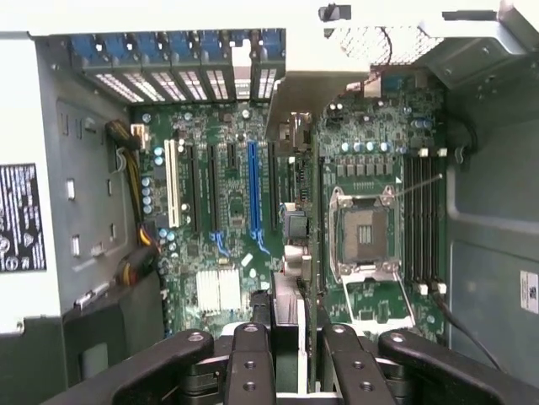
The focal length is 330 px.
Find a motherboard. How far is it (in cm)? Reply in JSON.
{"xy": [237, 210], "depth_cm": 34.7}
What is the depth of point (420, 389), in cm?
9.6
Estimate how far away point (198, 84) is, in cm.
27.7
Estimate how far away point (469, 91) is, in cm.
30.2
